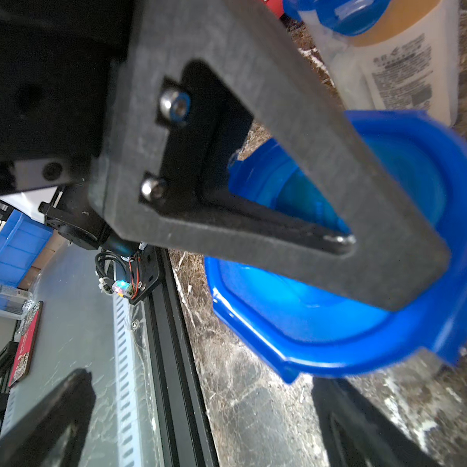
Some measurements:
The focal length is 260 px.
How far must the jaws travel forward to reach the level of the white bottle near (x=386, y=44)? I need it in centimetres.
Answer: Approximately 11.7 centimetres.
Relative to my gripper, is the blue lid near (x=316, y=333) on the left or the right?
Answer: Should be right.
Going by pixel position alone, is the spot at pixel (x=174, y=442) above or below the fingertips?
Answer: In the image, the spot at pixel (x=174, y=442) is below the fingertips.
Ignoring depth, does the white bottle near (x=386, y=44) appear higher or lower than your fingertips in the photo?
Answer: The white bottle near (x=386, y=44) is higher in the photo.
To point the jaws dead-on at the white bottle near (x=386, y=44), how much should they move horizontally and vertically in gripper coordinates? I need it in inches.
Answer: Move the gripper 4.1 inches right and 4.4 inches up.
